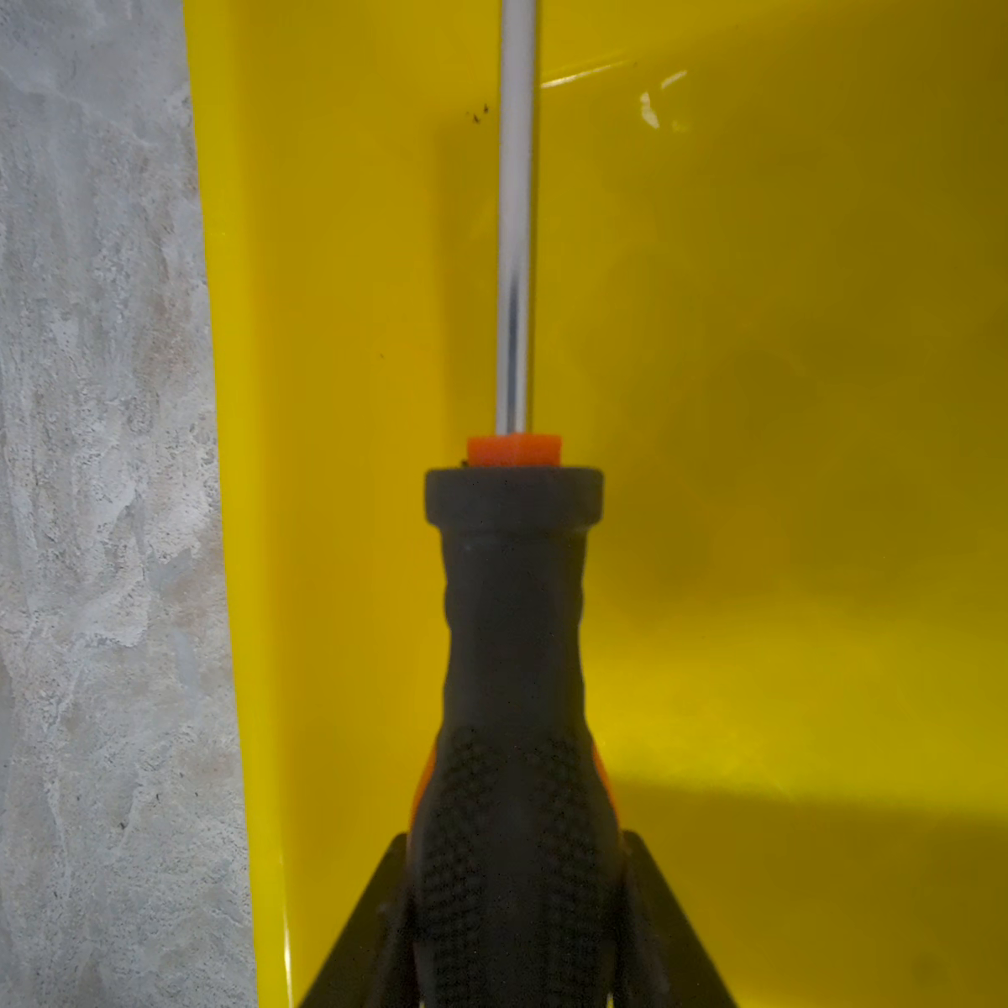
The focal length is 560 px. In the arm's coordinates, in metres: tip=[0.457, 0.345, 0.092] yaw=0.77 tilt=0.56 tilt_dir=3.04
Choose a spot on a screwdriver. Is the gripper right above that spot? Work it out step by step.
Screwdriver: pixel (517, 908)
Spot straight below the gripper: (516, 858)
Gap right in the picture: about 0.010 m
Gap up in the picture: about 0.009 m, ignoring height (the point only appears below the landing spot because of the viewpoint)
Picture right, in the arm's axes = (cos(yaw), sin(yaw)) = (cos(0.77), sin(0.77)) = (0.718, 0.696)
Picture up, in the arm's axes = (-sin(yaw), cos(yaw)) = (-0.696, 0.718)
Move = gap right * picture right + gap up * picture up = 0.010 * (0.718, 0.696) + 0.009 * (-0.696, 0.718) = (0.001, 0.013) m
New position = tip + move = (0.457, 0.345) + (0.001, 0.013) = (0.458, 0.358) m
Length of the move = sqrt(0.001^2 + 0.013^2) = 0.013 m
Lined up (within 0.02 m)? 0.013 < 0.02, so yes
